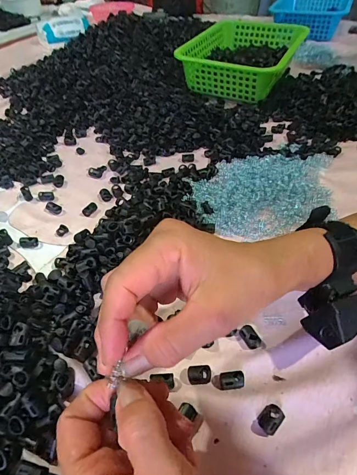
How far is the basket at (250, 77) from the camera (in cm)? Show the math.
Endpoints: (174, 52), (289, 64)
Actual size ≈ 25.8 cm
Apparent size = √((289 - 174)² + (64 - 52)²) = 116 px
Focal length ≈ 320 px
Distance = focal length × actual size / apparent size = 320 × 25.8 / 116 = 71.2 cm
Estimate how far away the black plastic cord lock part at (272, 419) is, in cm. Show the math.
Endpoints: (279, 407), (262, 430)
Actual size ≈ 2.2 cm
Apparent size = √((279 - 262)² + (430 - 407)²) = 29 px
Distance = focal length × actual size / apparent size = 320 × 2.2 / 29 = 24.3 cm
